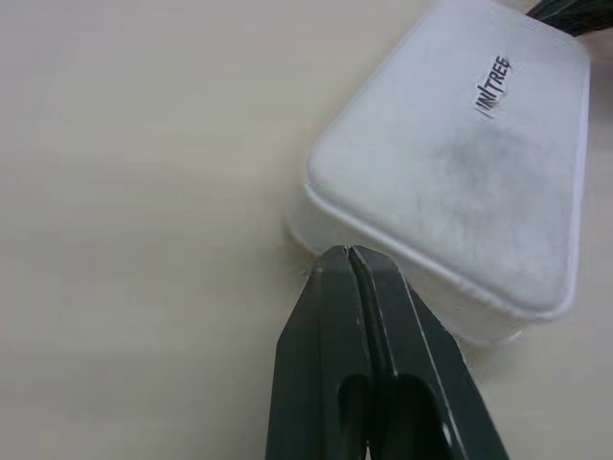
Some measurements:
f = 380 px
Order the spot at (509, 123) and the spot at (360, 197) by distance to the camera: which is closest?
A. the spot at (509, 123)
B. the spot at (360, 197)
B
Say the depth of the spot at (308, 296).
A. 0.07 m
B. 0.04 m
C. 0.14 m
A
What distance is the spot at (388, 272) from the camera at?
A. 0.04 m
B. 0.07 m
B
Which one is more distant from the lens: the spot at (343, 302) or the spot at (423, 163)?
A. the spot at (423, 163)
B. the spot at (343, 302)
A
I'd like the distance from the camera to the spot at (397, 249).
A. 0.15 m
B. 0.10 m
B
